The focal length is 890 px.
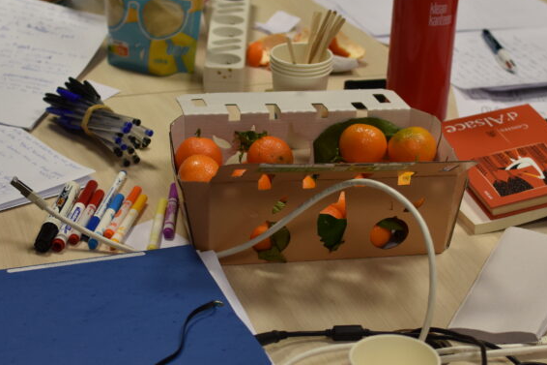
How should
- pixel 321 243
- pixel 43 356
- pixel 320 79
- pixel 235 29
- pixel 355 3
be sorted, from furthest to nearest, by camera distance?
pixel 355 3
pixel 235 29
pixel 320 79
pixel 321 243
pixel 43 356

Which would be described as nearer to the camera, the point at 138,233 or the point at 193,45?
the point at 138,233

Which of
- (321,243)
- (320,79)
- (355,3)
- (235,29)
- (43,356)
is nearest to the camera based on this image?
(43,356)

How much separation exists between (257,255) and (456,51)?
0.67 metres

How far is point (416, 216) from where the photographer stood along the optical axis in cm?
79

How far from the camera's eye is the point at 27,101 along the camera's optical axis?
1230 mm

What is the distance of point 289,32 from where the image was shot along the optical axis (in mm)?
1477

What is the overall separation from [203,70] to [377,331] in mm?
580

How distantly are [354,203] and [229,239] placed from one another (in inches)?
5.2

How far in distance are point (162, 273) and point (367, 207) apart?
22cm

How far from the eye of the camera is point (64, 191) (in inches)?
40.1

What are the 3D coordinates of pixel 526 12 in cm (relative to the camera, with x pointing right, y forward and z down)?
(47, 164, -31)

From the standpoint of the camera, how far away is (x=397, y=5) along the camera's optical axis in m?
1.11

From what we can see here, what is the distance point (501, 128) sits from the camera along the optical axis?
3.72 ft

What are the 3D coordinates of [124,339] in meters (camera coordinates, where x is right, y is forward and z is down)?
(-0.13, 0.79, 0.14)

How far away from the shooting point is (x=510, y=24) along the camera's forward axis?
1.58m

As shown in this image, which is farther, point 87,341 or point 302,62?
point 302,62

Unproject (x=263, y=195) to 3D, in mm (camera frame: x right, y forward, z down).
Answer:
(-10, 882, 12)

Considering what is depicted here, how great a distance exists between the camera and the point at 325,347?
30.7 inches

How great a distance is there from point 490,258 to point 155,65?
0.62m

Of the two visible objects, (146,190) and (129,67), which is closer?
(146,190)

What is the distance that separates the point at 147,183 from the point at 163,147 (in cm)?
9

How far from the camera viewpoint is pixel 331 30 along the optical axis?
3.76 ft
